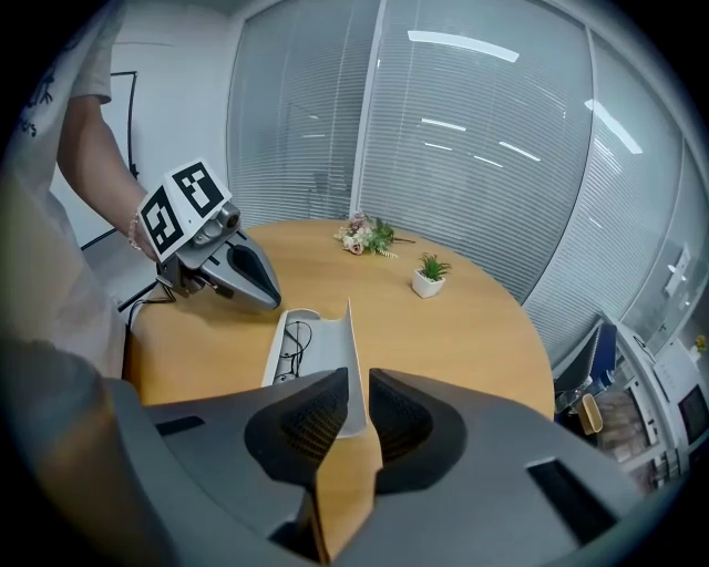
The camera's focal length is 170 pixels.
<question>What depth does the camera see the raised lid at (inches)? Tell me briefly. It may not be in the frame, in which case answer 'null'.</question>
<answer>In camera coordinates, the raised lid has a depth of 8.2 inches.</answer>
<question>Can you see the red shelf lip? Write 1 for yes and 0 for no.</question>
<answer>0</answer>
